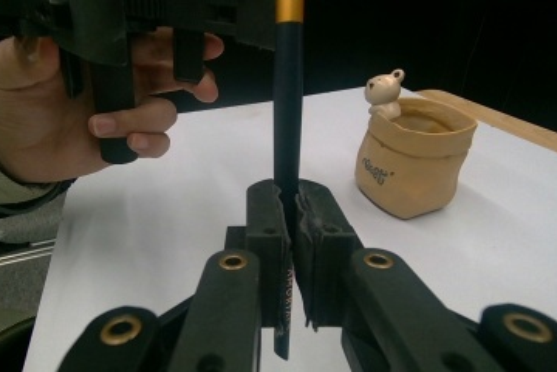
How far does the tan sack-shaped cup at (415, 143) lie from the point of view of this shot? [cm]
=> 23.9 centimetres.
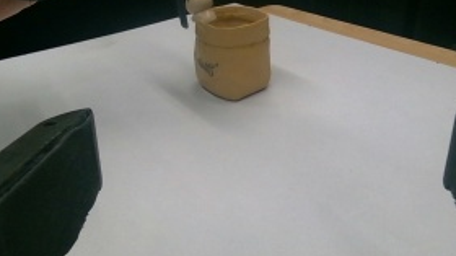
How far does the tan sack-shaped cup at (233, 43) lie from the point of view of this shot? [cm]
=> 32.9 centimetres.
